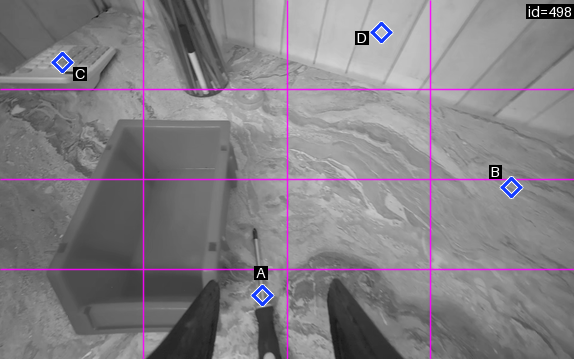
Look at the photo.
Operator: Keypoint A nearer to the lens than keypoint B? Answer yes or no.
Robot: Yes
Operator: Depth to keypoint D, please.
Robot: 0.344 m
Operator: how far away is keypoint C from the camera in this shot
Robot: 0.351 m
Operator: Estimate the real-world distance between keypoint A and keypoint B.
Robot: 0.366 m
